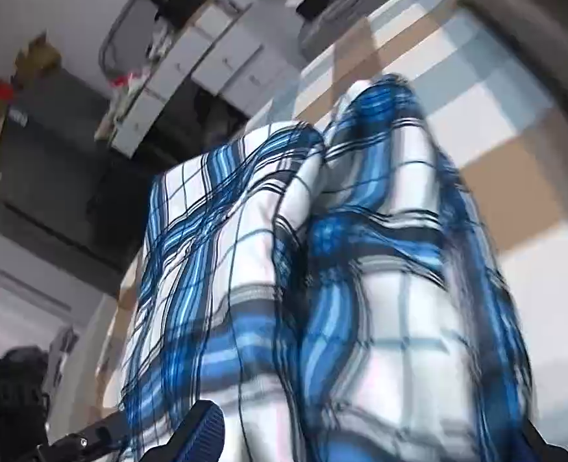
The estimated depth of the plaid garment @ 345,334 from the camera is 12.8 centimeters.
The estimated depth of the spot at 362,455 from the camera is 9.7 centimeters.
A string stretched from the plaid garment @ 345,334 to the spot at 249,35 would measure 162.8 centimeters.
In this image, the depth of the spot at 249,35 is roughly 151.1 centimeters.
